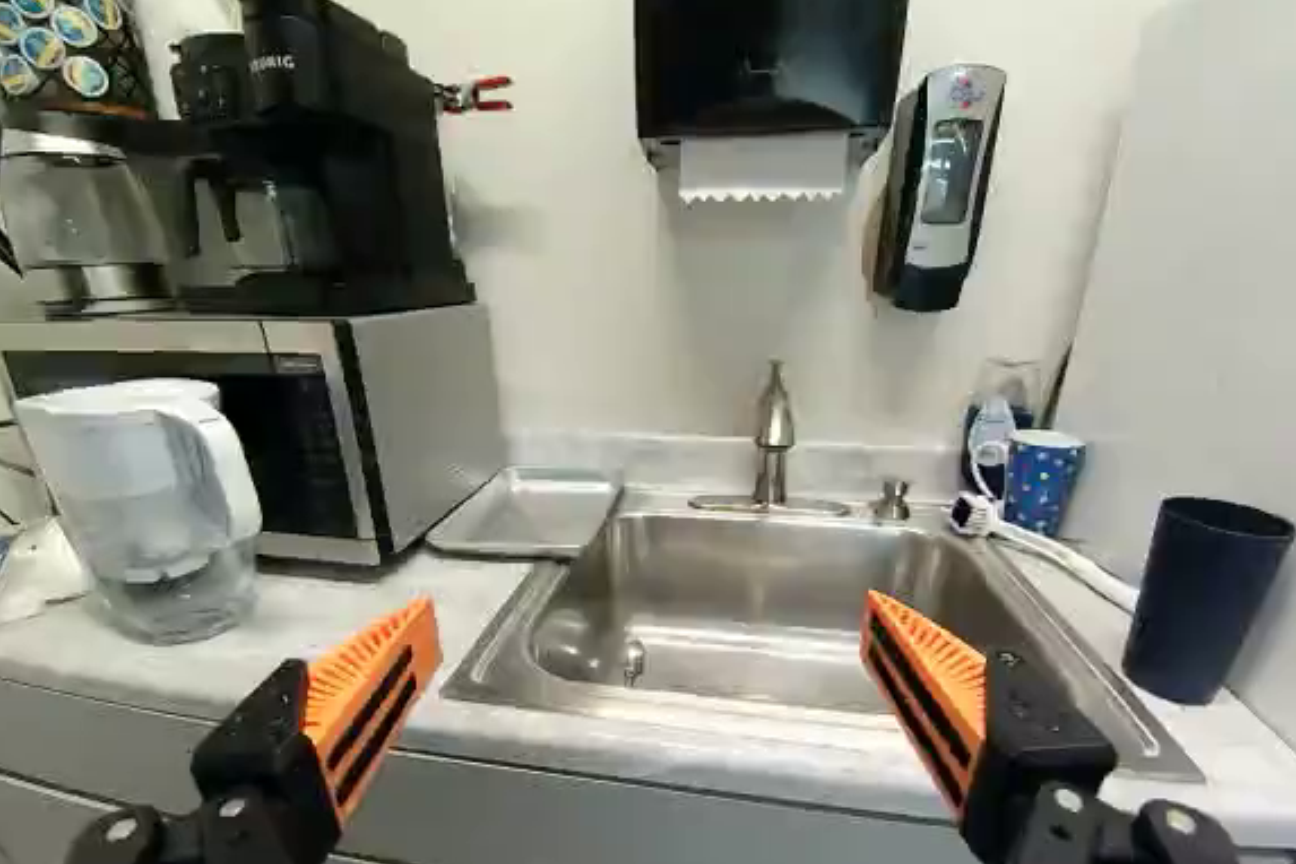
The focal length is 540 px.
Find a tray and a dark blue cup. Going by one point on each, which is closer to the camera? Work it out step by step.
Tray: pixel (528, 514), depth ≈ 84.8 cm
Dark blue cup: pixel (1204, 602), depth ≈ 43.1 cm
Comparison: 43.1 < 84.8
Closer: dark blue cup
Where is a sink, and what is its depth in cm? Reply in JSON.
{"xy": [749, 620], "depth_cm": 87.6}
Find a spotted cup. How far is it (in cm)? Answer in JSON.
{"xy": [1046, 480], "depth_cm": 72.8}
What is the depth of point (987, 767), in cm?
11.4
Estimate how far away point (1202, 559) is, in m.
0.425
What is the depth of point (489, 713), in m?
0.476
